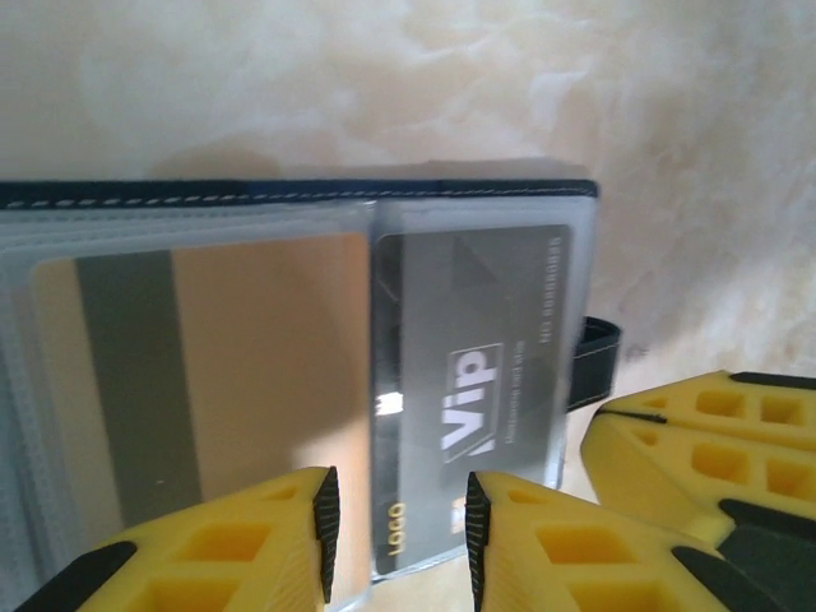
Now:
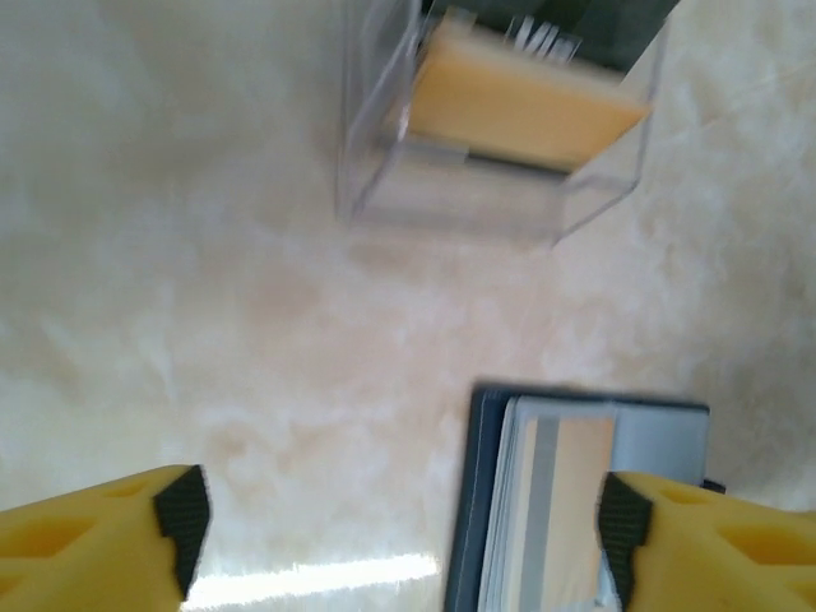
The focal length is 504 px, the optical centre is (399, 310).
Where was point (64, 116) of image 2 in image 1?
out of view
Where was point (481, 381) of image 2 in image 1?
out of view
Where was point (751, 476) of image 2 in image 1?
[667, 284]
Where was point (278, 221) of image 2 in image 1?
out of view
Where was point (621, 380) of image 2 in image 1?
[387, 135]
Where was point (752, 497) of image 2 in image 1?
[667, 317]
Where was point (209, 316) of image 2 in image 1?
out of view
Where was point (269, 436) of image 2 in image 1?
out of view
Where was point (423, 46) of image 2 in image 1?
out of view
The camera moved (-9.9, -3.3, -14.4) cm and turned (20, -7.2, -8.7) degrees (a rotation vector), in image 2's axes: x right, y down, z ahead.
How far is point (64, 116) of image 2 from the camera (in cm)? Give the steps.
Match in image 1: out of view, so can't triangulate
Depth by eye ~ 14.9 cm
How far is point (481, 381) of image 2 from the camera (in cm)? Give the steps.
Match in image 1: out of view, so can't triangulate
Depth by eye ~ 21.7 cm
